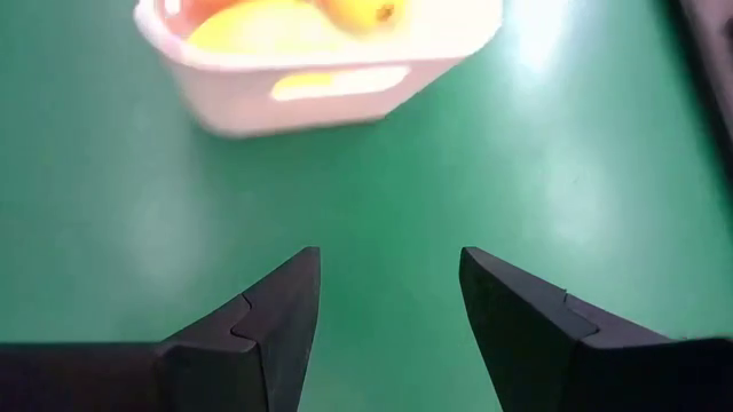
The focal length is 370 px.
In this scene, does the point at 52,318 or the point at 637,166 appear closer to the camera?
the point at 52,318

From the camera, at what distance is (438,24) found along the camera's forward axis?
0.190 metres

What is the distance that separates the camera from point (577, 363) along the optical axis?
0.062 metres

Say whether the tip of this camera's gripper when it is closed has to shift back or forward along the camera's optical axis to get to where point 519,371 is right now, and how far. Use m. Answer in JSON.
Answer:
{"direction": "back", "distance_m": 0.029}

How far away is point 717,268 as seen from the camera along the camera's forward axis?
0.304 meters

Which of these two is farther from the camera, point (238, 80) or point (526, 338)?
point (238, 80)

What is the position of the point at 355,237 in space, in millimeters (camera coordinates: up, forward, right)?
(-17, 205, -6)

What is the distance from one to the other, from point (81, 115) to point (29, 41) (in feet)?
0.136

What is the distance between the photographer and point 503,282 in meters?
0.085

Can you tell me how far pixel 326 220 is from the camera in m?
0.201

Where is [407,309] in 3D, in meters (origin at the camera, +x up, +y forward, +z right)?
(-0.057, 0.207, 0.023)

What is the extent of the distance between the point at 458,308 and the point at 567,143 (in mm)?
152

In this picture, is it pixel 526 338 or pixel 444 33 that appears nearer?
pixel 526 338

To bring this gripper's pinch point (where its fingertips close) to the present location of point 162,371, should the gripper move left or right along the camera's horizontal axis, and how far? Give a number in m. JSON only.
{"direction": "left", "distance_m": 0.030}

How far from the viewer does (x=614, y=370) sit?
0.054 m

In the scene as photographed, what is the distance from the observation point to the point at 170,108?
0.186 metres

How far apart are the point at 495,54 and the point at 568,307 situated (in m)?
0.241

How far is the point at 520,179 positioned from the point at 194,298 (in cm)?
21.0

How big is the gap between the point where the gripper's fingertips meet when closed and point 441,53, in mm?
90

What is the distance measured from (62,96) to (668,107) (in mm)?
435

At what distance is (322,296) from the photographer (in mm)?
193

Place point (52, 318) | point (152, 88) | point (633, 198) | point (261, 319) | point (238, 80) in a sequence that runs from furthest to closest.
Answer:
point (633, 198)
point (152, 88)
point (52, 318)
point (238, 80)
point (261, 319)

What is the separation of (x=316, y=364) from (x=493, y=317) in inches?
4.75

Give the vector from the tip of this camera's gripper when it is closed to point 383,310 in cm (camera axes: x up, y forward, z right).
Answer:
(-3.8, 9.3, -0.1)

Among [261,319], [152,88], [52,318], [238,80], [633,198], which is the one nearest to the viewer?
[261,319]

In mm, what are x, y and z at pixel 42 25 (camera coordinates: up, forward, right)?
(86, 175, -153)

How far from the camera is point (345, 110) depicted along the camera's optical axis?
0.617ft
